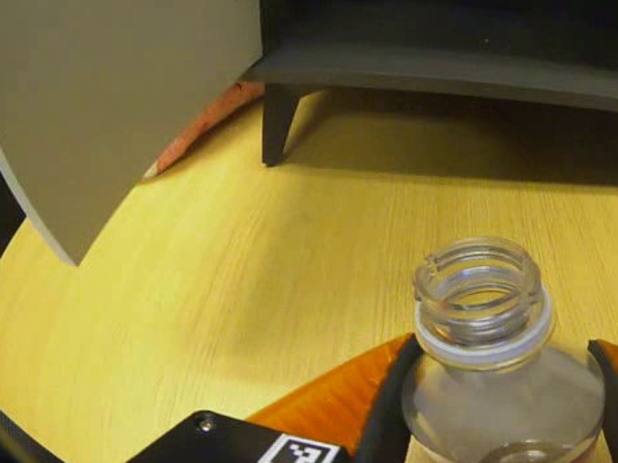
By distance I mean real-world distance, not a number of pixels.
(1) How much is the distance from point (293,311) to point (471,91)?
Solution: ~21.4 cm
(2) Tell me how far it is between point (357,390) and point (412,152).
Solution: ~31.1 cm
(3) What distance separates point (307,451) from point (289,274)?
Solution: ~22.8 cm
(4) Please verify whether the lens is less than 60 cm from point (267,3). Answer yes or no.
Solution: yes
